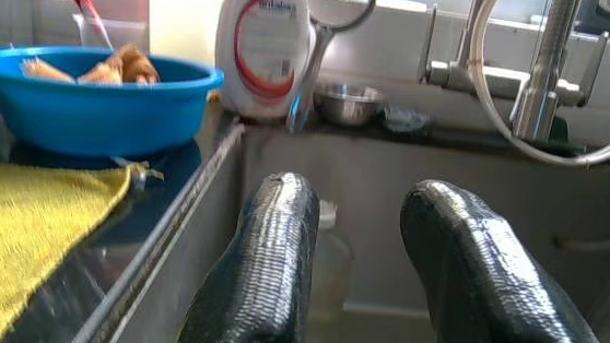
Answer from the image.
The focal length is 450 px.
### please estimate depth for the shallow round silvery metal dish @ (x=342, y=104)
About 46 cm

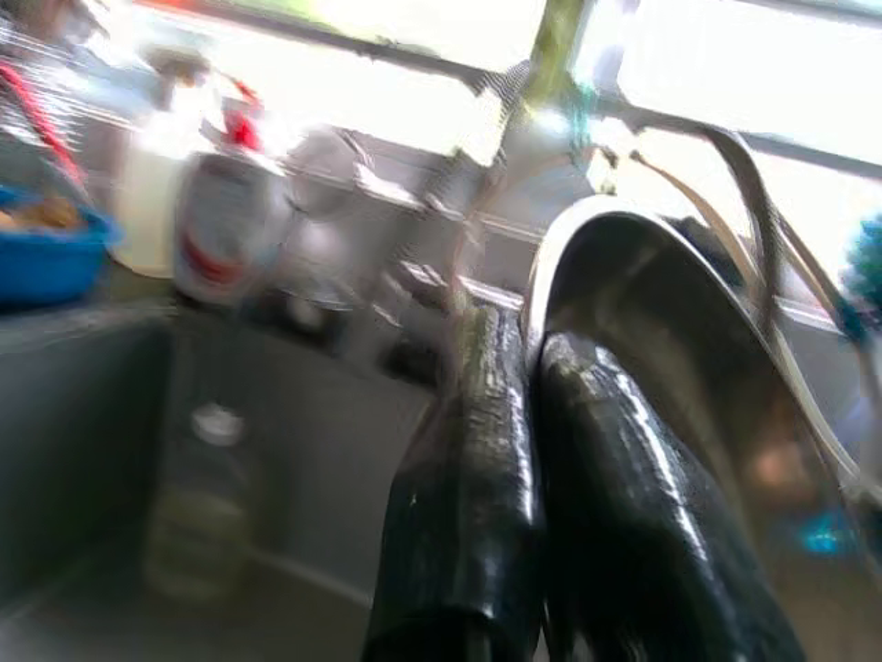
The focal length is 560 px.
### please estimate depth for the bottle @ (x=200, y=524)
About 46 cm

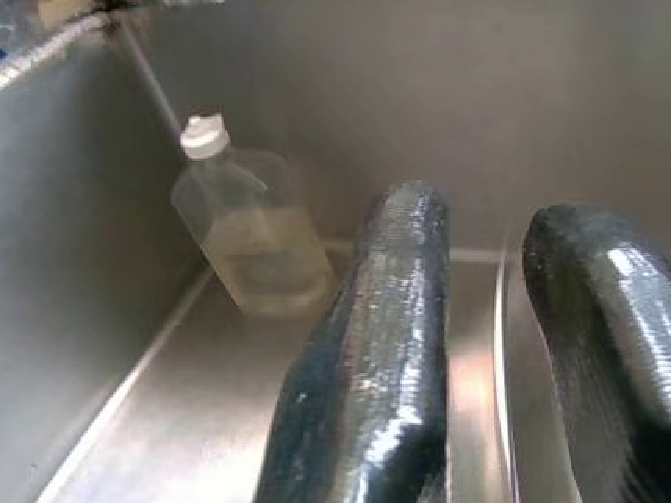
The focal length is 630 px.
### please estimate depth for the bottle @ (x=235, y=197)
About 42 cm

